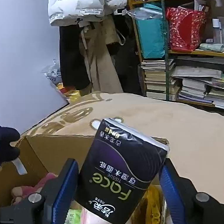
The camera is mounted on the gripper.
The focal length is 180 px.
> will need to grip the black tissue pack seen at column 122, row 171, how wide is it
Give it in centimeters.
4.3 cm or so.
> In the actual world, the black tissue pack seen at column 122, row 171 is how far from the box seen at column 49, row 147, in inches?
Estimated: 8.8 in.
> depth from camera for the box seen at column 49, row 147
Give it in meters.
Maybe 0.291 m.
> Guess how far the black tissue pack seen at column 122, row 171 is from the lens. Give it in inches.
4.2 in.
